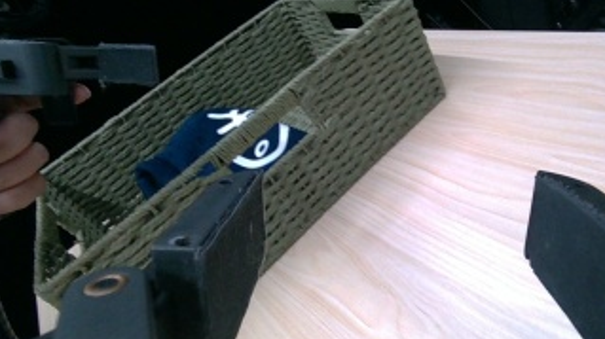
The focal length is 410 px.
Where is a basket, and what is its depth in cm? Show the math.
Location: (334, 80)
Opposite edges: (43, 298), (420, 27)
Apparent span = sqrt((420 - 43)**2 + (298 - 27)**2) = 464 px
Real span ~ 37.6 cm
Depth = focal length * real span / apparent span = 410 * 37.6 / 464 = 33.2 cm
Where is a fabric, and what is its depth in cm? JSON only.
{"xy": [209, 124], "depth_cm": 49.7}
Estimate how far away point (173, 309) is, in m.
0.065
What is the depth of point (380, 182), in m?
0.394
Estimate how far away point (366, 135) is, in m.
0.399
